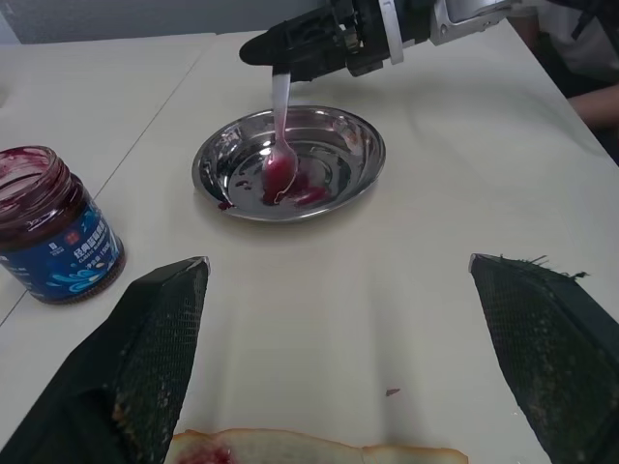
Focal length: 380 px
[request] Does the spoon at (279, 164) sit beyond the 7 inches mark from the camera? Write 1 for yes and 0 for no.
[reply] 1
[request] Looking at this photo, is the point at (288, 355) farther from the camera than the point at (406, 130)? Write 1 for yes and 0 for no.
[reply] 0
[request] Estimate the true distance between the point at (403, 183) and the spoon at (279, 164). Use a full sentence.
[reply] The distance from the point at (403, 183) to the spoon at (279, 164) is 3.6 inches.
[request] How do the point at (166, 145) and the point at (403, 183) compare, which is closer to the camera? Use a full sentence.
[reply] In the comparison between the point at (166, 145) and the point at (403, 183), the closer to the camera is the point at (403, 183).
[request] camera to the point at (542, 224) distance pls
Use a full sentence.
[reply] From where the picture was taken, the point at (542, 224) is about 9.4 inches away.
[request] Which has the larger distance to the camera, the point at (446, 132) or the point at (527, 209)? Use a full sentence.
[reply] In terms of distance to the camera, between the point at (446, 132) and the point at (527, 209) the larger belongs to the point at (446, 132).
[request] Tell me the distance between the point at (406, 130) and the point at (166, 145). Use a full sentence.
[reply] Measured in 3D, the distance from the point at (406, 130) to the point at (166, 145) is 8.4 inches.
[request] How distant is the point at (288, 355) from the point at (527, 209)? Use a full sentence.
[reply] The direct distance between the point at (527, 209) and the point at (288, 355) works out to 7.1 inches.
